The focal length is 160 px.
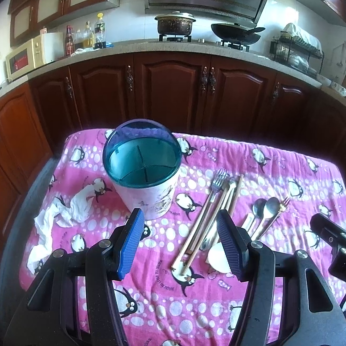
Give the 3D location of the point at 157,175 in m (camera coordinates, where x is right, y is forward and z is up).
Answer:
(-0.024, 0.251, -0.004)

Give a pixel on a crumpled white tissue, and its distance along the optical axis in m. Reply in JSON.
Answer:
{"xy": [59, 216], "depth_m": 0.257}

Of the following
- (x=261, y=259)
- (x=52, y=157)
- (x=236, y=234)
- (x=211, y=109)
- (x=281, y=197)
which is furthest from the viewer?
(x=52, y=157)

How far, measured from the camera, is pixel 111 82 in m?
0.763

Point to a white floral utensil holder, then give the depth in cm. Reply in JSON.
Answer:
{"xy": [146, 191], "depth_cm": 21.6}

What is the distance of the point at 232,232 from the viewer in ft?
0.288

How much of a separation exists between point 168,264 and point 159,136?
213 millimetres

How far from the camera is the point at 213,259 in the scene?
9.00 inches

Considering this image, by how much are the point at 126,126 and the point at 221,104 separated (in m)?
0.754

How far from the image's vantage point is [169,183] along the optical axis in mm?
229

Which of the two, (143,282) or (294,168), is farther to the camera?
(294,168)

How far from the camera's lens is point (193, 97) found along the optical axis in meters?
0.831

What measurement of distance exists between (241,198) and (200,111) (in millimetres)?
695

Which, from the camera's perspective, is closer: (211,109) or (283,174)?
(283,174)

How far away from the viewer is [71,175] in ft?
1.117

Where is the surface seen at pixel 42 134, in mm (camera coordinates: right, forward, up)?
(-1009, 948, 293)

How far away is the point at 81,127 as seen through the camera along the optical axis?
3.140 feet

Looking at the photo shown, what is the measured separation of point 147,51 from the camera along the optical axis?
64.8 cm

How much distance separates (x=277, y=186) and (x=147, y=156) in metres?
0.315
